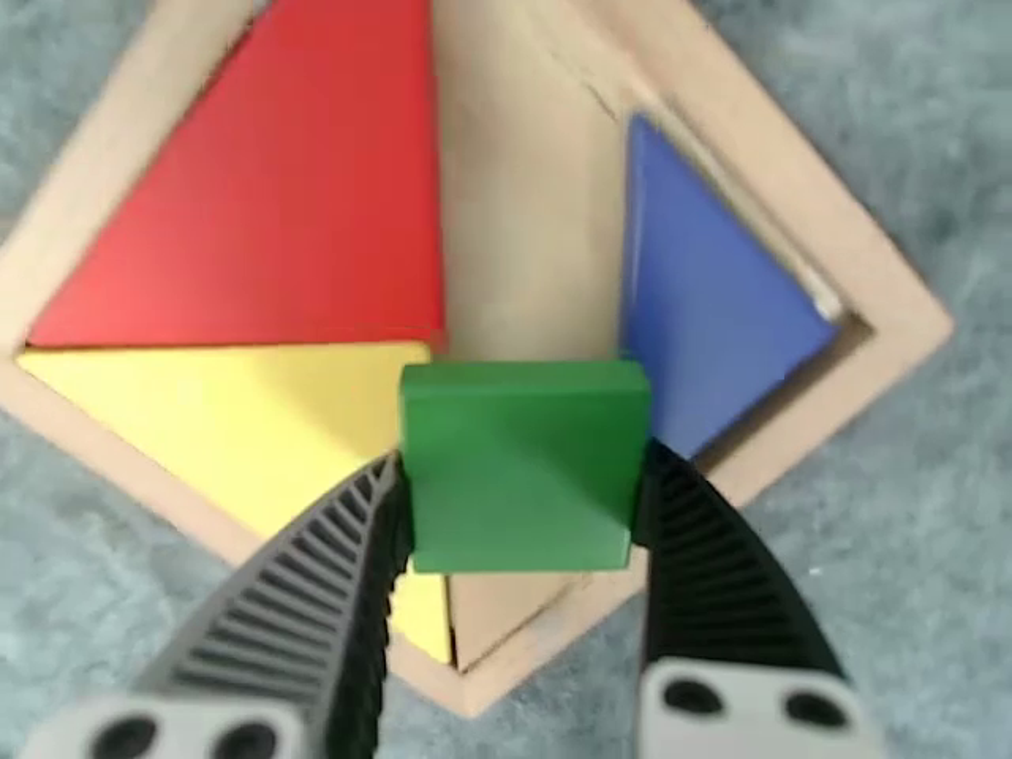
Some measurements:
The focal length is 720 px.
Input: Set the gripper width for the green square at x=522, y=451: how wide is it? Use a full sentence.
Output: In reality, the green square at x=522, y=451 is 40 mm wide.
